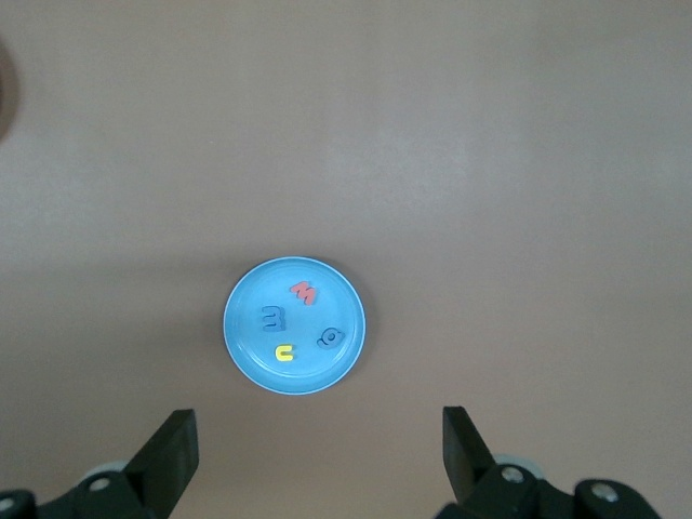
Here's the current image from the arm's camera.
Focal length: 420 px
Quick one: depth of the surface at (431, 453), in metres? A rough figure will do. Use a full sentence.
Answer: Seen from the camera, the surface at (431, 453) lies at a depth of 0.63 m.
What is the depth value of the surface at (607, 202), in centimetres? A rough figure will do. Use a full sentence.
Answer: Measured from the camera, the surface at (607, 202) is 59 cm away.
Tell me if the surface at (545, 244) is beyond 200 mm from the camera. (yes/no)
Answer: Yes
